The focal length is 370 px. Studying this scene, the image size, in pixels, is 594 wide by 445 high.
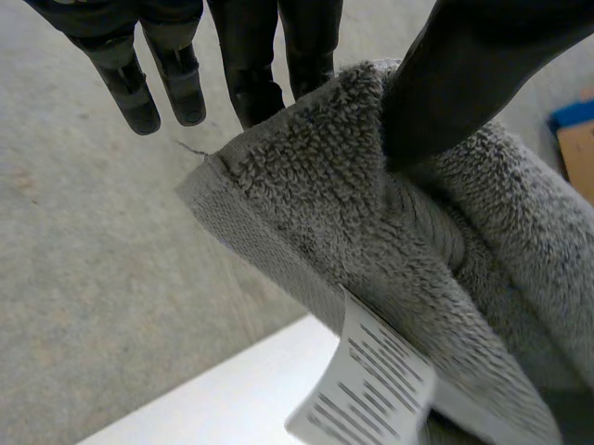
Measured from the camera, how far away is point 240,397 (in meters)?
0.55

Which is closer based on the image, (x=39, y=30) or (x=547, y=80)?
(x=39, y=30)

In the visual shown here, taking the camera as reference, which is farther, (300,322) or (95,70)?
(300,322)

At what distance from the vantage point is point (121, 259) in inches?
23.98

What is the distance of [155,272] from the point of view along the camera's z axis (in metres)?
0.63

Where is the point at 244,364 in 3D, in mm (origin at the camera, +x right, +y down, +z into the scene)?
(-94, 246, 641)

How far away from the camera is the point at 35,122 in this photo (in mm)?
566

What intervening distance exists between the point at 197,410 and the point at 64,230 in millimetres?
351

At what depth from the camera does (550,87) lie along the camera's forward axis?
53.97 inches

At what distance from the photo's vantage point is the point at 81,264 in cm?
58.2

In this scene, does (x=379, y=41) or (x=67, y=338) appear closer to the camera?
(x=67, y=338)

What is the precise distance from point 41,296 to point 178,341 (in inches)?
8.87

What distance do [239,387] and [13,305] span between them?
36.2cm

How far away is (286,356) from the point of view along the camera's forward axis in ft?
2.06

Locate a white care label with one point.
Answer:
[371,380]

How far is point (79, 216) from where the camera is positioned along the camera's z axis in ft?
1.92

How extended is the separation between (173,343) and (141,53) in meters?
0.52

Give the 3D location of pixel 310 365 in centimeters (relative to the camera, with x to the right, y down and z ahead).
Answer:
(2.0, 22.3, 57.7)
